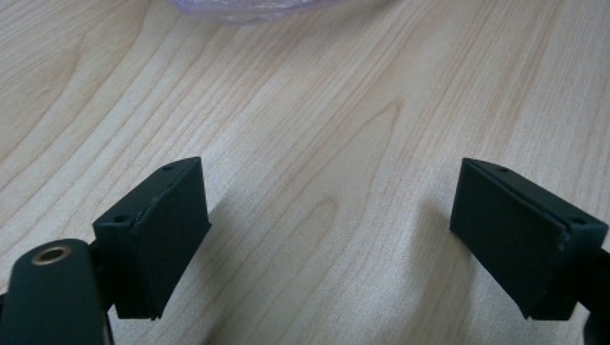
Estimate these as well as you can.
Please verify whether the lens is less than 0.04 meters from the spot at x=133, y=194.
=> Nope
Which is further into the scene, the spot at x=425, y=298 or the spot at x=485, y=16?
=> The spot at x=485, y=16
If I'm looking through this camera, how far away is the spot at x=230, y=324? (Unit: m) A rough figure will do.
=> 0.09 meters
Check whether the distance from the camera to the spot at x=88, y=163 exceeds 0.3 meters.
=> Nope
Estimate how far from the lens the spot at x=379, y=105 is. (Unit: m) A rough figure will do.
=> 0.12 meters
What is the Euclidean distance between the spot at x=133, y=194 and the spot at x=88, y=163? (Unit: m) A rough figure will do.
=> 0.06 meters
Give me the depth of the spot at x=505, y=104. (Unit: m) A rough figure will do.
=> 0.12 meters
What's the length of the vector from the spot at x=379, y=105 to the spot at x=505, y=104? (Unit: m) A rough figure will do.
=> 0.05 meters
